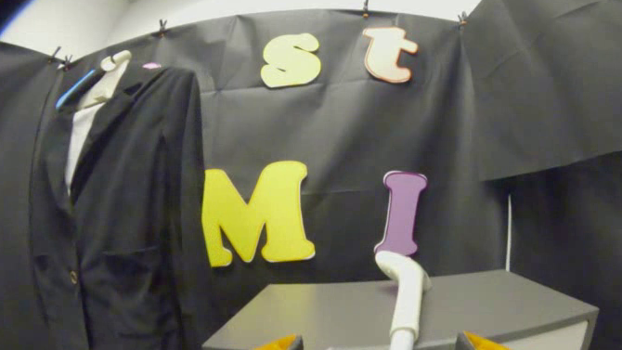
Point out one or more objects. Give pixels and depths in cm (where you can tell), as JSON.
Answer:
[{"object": "gray cabinet", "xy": [356, 316], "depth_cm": 35.1}, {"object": "steamer", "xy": [401, 297], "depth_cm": 31.2}, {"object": "dark jacket", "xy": [120, 227]}]

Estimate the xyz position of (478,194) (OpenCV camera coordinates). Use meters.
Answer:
(0.486, 0.054, 0.778)

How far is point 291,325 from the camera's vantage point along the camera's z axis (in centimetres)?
33.3

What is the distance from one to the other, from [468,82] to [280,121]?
0.607 meters

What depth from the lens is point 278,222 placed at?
83.8 centimetres

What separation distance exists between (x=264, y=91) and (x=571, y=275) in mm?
1028

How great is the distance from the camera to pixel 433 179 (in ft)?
2.751

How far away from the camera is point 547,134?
47.6 centimetres

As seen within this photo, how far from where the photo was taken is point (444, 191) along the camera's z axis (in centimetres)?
82.3

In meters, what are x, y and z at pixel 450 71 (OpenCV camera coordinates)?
(0.430, -0.416, 0.860)

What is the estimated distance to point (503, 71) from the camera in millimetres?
633

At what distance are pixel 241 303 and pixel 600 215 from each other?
963 millimetres

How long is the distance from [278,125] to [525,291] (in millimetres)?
791

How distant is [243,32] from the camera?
97.5 cm

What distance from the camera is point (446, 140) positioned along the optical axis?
843 millimetres

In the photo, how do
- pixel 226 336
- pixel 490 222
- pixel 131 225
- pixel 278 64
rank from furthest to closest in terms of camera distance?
pixel 278 64 > pixel 490 222 > pixel 131 225 > pixel 226 336

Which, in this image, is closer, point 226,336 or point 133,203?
point 226,336
